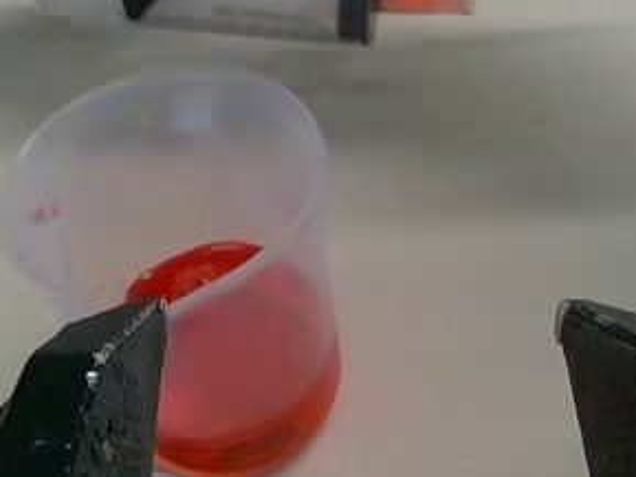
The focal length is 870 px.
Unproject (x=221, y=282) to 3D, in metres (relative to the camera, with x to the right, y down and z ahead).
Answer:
(-0.021, 0.009, 0.185)

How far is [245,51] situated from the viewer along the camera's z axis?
1.152 feet

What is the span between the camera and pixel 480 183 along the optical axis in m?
0.296

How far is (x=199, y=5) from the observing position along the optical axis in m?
0.326

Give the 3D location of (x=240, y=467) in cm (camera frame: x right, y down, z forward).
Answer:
(-2.0, 6.0, 22.7)

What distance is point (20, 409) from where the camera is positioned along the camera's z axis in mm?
70

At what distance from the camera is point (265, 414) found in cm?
21.9

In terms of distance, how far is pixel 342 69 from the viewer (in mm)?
339

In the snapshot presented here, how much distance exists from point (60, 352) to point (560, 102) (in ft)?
0.897

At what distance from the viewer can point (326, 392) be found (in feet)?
0.799

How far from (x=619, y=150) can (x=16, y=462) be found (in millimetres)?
272

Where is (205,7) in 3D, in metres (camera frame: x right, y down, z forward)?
(-0.042, -0.086, 0.326)

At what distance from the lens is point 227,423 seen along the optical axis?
0.696 ft

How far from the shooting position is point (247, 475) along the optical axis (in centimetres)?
23.2
